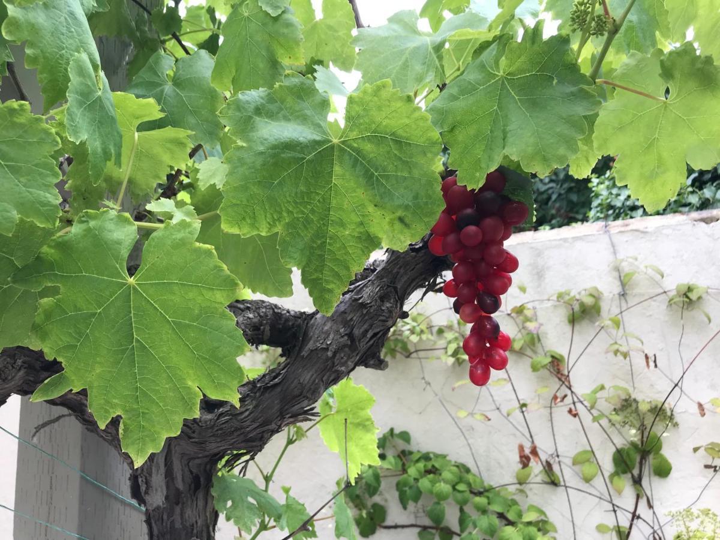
**Question:** Please work out how wide the green grape leaf at <138, 324> is. [cm] Digits only.
**Answer:** 12.8

**Question:** Along its longest axis, how long is the bunch of red grapes? [cm] Digits only.
**Answer:** 16.1

**Question:** Give an estimate of the distance between the bunch of red grapes at <479, 264> and the green grape leaf at <138, 324>. [cm] Digits only.
**Answer:** 25.8

